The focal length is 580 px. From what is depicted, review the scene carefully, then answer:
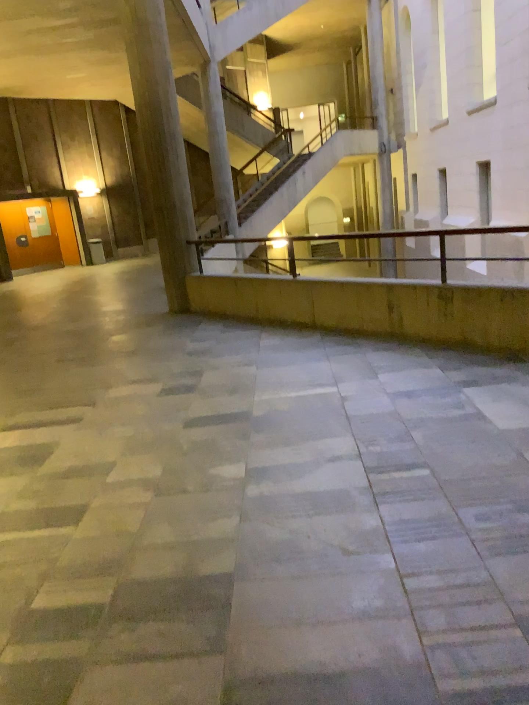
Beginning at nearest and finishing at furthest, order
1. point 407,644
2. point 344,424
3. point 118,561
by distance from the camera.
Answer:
1. point 407,644
2. point 118,561
3. point 344,424

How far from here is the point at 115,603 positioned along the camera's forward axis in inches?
83.1

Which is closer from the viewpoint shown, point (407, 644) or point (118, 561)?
point (407, 644)

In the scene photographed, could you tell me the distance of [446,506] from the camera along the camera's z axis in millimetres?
2475

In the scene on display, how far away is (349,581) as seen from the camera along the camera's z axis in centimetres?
207

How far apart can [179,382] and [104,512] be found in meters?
1.95

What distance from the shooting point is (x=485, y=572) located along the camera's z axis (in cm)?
204

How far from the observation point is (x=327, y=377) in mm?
4316

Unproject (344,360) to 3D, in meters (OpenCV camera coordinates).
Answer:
(0.65, 0.13, 4.65)

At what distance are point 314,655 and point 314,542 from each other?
583mm

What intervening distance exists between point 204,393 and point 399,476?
1.91 metres

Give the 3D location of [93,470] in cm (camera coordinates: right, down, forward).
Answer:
(-94, 70, 324)

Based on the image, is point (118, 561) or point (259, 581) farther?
point (118, 561)

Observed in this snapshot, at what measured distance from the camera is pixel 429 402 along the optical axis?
3625mm

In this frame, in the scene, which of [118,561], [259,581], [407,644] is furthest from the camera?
[118,561]

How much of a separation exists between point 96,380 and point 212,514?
8.82ft

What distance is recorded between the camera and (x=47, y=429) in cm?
398

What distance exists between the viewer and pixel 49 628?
6.63 ft

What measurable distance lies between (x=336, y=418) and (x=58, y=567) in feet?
5.90

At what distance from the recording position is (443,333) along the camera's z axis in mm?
4840

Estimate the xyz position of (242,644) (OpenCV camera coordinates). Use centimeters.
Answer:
(-7, 95, 185)

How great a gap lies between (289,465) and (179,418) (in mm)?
1120
